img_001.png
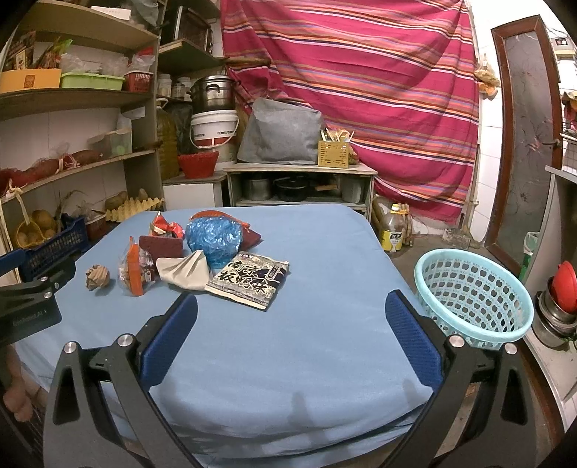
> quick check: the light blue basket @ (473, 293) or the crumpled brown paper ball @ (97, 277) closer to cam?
Measured from the camera, the closer of the light blue basket @ (473, 293) and the crumpled brown paper ball @ (97, 277) is the crumpled brown paper ball.
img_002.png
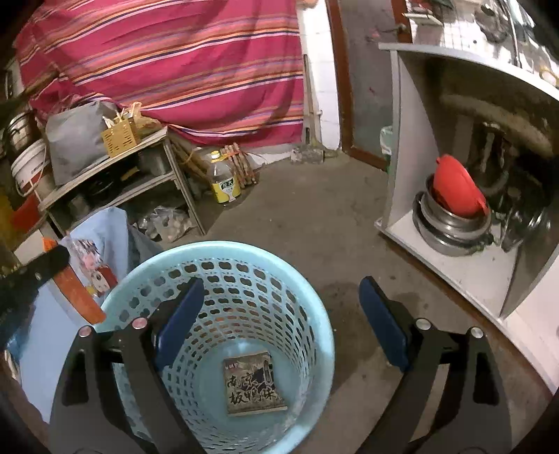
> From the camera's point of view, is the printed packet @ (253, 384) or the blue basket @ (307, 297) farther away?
Between the blue basket @ (307, 297) and the printed packet @ (253, 384), the one lying at greater depth is the printed packet.
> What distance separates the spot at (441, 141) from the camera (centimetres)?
Looking through the camera, the spot at (441, 141) is about 64.8cm away.
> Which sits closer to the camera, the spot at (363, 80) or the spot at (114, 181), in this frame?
In the depth comparison of the spot at (363, 80) and the spot at (114, 181), the closer one is the spot at (114, 181).
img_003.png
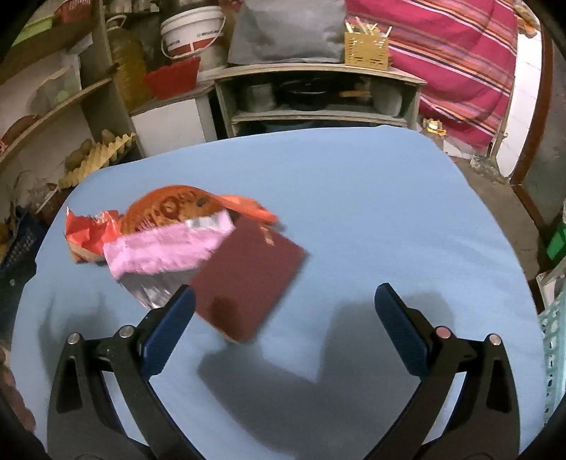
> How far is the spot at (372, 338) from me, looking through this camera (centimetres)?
The spot at (372, 338) appears at a camera distance of 12.2cm.
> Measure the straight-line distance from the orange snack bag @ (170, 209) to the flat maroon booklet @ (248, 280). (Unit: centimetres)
The flat maroon booklet @ (248, 280) lies at a distance from the orange snack bag @ (170, 209) of about 9.1cm.
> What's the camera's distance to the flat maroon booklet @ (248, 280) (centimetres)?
The estimated depth of the flat maroon booklet @ (248, 280) from the camera is 14.3cm.
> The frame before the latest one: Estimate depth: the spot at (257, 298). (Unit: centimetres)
Along the camera's viewing axis, the spot at (257, 298) is 26.8cm out.
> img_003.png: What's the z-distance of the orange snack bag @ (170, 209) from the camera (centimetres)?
The orange snack bag @ (170, 209) has a depth from the camera of 16.7cm.
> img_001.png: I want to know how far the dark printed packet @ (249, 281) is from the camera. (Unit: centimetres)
The estimated depth of the dark printed packet @ (249, 281) from the camera is 32.4cm.
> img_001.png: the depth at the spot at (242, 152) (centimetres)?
Seen from the camera, the spot at (242, 152) lies at a depth of 127.2cm.
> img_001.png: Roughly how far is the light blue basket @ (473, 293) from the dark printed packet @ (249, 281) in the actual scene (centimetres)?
A straight line from the light blue basket @ (473, 293) to the dark printed packet @ (249, 281) would be 46.0cm long.
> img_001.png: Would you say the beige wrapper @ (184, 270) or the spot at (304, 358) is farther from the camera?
In terms of distance to the camera, between the beige wrapper @ (184, 270) and the spot at (304, 358) the larger belongs to the beige wrapper @ (184, 270).
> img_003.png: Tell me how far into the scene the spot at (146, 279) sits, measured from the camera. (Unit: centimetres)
In camera coordinates, the spot at (146, 279) has a depth of 12.5cm.
